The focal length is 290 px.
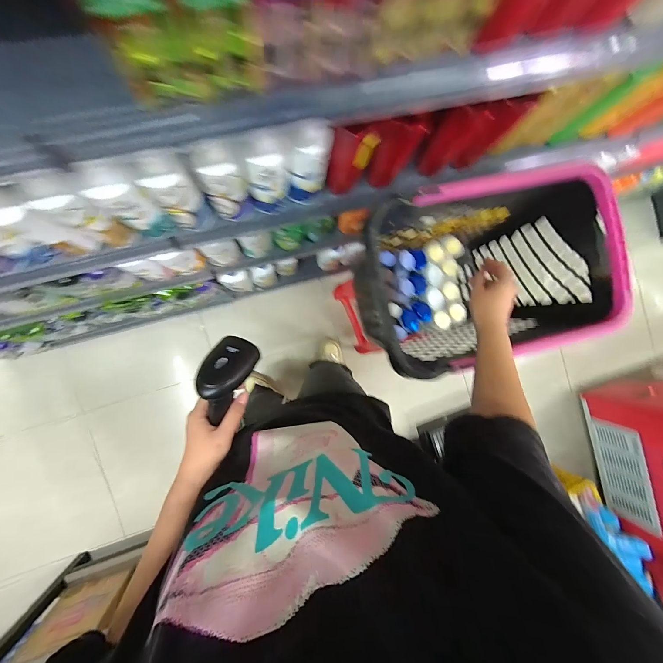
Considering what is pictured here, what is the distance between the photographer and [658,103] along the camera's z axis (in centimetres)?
63.4

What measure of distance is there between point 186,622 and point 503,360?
48.2cm

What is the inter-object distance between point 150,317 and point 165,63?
1.10 meters

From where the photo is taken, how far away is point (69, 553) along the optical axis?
145.4cm

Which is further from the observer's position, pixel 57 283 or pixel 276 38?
pixel 57 283

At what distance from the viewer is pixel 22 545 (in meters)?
1.39

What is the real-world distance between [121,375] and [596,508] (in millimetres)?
2317

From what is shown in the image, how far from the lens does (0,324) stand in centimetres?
90.0

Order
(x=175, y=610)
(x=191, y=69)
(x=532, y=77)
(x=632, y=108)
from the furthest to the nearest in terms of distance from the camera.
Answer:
(x=632, y=108)
(x=532, y=77)
(x=191, y=69)
(x=175, y=610)

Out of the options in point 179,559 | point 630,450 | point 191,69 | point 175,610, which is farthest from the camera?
point 630,450

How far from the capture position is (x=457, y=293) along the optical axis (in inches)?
32.24

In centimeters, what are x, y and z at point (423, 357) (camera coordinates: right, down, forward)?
(21.9, 6.3, 69.6)

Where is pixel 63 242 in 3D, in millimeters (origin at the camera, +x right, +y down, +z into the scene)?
(-480, -159, 523)

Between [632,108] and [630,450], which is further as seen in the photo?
[630,450]

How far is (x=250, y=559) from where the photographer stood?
246 millimetres

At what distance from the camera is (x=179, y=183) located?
0.47 meters

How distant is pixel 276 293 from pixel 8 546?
1.72 metres

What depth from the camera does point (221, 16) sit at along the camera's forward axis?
0.799 feet

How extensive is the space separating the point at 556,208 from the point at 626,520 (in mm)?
1767

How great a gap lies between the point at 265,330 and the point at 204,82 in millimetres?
1232

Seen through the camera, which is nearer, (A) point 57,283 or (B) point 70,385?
(A) point 57,283

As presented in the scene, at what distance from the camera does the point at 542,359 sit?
1.66m

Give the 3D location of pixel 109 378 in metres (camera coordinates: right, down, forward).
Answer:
(-1.145, 0.243, 1.505)
